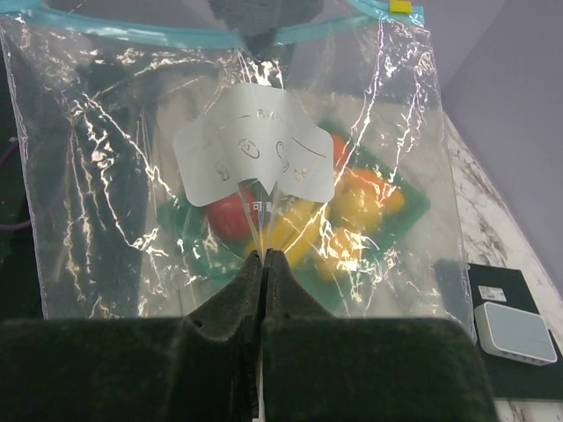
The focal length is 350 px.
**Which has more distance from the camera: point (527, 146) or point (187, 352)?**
point (527, 146)

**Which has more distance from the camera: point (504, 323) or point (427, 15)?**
point (427, 15)

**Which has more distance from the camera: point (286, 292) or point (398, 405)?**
point (286, 292)

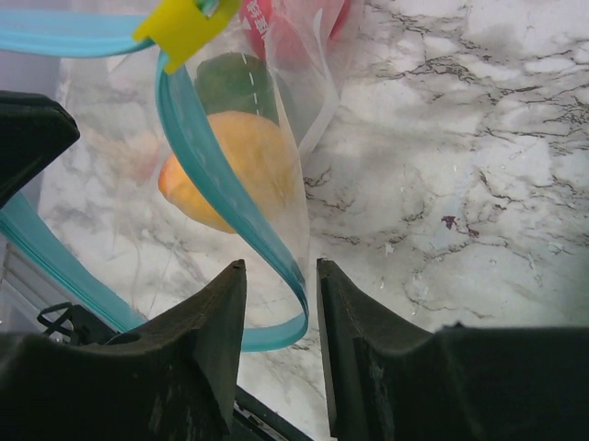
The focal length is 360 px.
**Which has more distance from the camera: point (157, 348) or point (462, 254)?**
point (462, 254)

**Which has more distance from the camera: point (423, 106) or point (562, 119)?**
point (423, 106)

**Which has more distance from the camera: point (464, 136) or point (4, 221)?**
point (464, 136)

